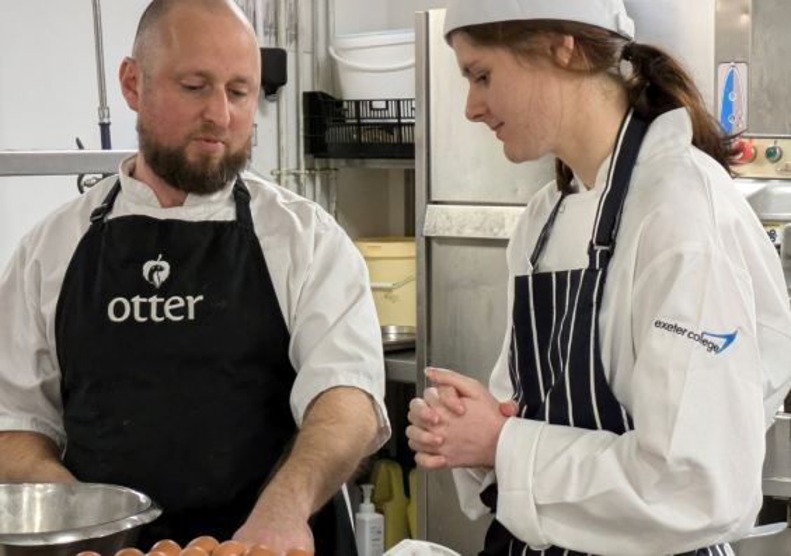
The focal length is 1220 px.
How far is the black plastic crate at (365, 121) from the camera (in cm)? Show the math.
Edges: (303, 125), (414, 126)
True size ≈ 39.2 cm
Apparent size = √((414 − 303)² + (126 − 125)²) = 111 px
Distance from the camera = focal length × true size / apparent size = 1220 × 39.2 / 111 = 430.8 cm
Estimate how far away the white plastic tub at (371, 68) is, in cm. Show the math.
Edges: (328, 50), (415, 51)
True size ≈ 30.3 cm
Apparent size = √((415 − 328)² + (51 − 50)²) = 87 px
Distance from the camera = focal length × true size / apparent size = 1220 × 30.3 / 87 = 424.9 cm
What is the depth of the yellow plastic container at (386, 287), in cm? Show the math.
Edges: (385, 238), (385, 326)
True size ≈ 30.4 cm
Apparent size = 326 − 238 = 88 px
Distance from the camera = focal length × true size / apparent size = 1220 × 30.4 / 88 = 421.5 cm
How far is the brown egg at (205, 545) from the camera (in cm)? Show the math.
Edges: (186, 546), (218, 546)
True size ≈ 4.1 cm
Apparent size = 218 − 186 = 32 px
Distance from the camera = focal length × true size / apparent size = 1220 × 4.1 / 32 = 156.3 cm
